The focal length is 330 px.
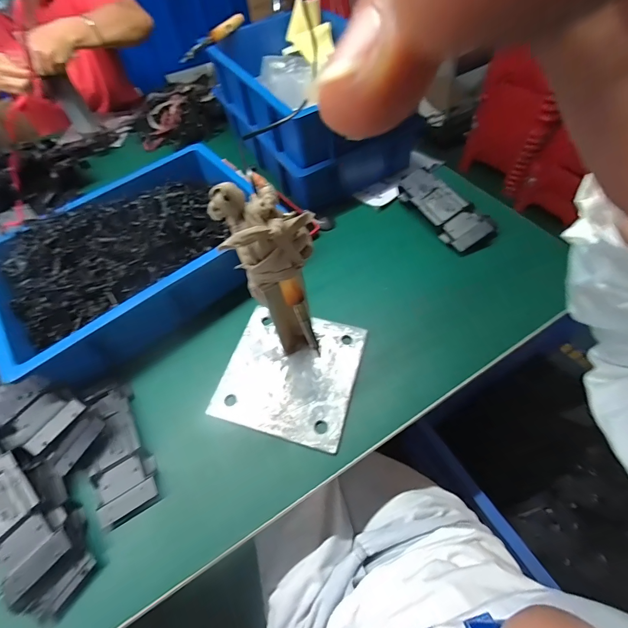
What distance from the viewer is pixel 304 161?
0.618m

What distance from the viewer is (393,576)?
1.353 ft

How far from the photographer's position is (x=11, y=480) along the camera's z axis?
1.364 feet

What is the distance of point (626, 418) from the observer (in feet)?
0.764

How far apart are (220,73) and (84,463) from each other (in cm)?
78.9

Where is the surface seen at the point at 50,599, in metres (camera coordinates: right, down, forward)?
(-0.299, 0.323, 0.388)

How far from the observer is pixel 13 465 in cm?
42.8

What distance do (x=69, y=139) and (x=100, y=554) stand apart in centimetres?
103.8

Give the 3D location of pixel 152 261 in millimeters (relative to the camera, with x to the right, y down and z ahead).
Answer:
(-263, -87, 550)

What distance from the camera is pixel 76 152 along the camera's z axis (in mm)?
814

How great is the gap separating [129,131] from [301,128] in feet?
2.182

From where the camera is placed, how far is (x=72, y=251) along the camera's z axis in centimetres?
55.9

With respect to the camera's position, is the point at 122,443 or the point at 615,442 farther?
the point at 122,443

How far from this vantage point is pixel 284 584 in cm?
48.1

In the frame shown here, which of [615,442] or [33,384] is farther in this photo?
[33,384]

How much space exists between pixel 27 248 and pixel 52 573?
0.451m

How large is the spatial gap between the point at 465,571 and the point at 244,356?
40.5 cm

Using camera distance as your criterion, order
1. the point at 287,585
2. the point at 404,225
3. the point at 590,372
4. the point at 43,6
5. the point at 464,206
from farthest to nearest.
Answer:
the point at 43,6, the point at 404,225, the point at 464,206, the point at 287,585, the point at 590,372

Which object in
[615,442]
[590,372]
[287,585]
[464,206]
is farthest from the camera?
[464,206]

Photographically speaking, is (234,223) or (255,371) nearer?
(234,223)

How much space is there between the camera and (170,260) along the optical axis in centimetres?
55.6

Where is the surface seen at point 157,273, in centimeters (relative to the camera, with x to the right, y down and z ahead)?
(-25.8, -6.8, 55.3)

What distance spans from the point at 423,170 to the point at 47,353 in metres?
0.701
